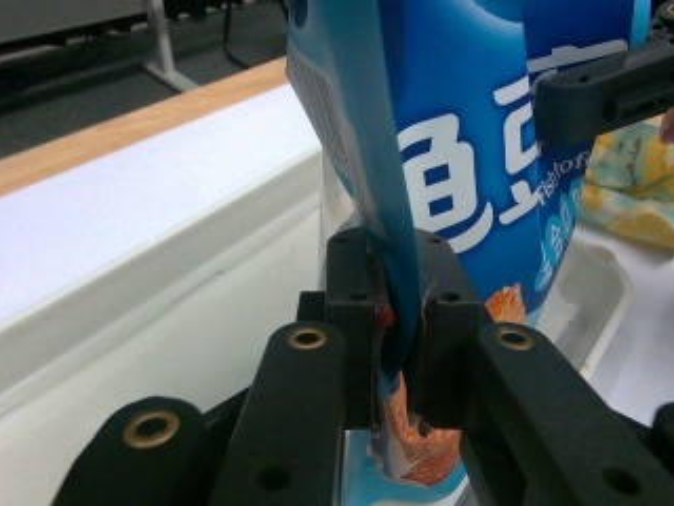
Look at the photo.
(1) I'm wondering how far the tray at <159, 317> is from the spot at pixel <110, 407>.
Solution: 52 mm
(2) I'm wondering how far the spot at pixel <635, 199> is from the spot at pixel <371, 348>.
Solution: 323 mm
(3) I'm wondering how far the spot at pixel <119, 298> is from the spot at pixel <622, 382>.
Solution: 267 mm
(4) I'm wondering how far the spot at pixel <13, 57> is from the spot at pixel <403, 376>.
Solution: 2220 mm
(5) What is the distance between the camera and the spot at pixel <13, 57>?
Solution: 1746 mm
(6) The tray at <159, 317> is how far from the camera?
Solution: 244 mm
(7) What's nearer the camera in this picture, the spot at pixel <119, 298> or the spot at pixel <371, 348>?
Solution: the spot at pixel <371, 348>
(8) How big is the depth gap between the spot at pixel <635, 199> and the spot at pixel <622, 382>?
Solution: 82 mm
